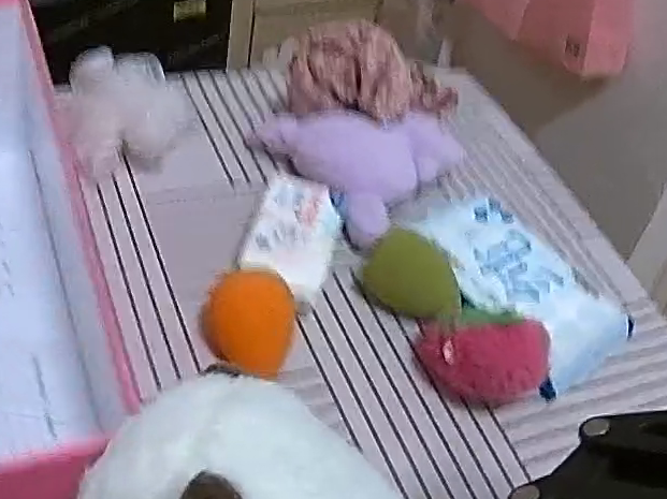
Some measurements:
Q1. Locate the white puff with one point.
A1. (125, 113)

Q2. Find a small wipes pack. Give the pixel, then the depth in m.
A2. (291, 226), 0.396 m

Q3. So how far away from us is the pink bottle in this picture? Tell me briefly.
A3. I don't see a pink bottle.

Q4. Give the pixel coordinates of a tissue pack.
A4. (522, 276)

